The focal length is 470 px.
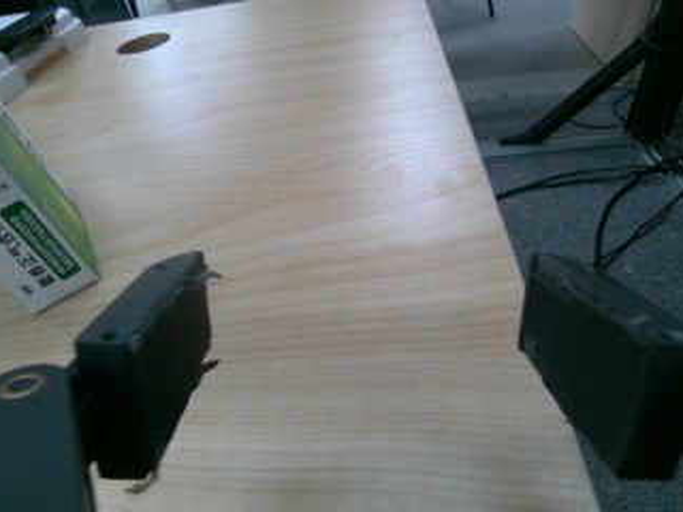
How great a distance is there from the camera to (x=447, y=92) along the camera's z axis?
0.261 metres

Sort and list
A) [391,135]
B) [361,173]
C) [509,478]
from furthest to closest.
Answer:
[391,135]
[361,173]
[509,478]

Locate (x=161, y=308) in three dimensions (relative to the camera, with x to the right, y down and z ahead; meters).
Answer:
(-0.029, 0.009, 0.075)

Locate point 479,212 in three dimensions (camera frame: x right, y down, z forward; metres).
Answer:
(0.054, -0.017, 0.185)

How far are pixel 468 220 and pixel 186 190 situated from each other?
0.438ft

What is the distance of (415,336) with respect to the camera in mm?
147

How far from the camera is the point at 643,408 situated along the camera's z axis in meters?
0.065

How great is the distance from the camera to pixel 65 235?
0.558ft

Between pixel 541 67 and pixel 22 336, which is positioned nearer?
pixel 22 336

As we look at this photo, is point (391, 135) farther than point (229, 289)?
Yes

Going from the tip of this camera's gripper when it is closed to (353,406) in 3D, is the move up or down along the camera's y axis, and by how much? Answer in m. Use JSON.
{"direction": "down", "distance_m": 0.036}

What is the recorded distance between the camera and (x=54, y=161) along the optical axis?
0.882ft

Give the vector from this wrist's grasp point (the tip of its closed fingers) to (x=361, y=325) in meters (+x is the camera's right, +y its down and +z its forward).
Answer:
(0.001, 0.016, 0.040)

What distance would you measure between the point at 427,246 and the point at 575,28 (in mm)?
2004

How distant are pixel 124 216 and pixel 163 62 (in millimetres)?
205

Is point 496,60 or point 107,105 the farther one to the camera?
point 496,60

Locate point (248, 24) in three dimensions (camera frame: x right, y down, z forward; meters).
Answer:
(-0.082, -0.203, 0.403)

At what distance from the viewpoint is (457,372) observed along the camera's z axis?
135 mm

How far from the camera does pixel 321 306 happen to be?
0.161m

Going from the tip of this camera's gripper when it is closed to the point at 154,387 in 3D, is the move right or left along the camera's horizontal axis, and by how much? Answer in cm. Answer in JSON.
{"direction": "left", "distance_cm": 3.4}

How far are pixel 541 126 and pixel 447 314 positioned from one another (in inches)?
49.77

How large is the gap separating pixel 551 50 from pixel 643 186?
0.841 metres

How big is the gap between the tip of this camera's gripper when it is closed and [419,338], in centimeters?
4.3

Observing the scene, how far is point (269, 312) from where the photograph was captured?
162 millimetres

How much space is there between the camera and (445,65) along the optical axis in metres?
0.288

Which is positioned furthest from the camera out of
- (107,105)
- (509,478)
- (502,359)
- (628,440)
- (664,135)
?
(664,135)

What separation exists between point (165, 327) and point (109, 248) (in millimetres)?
147
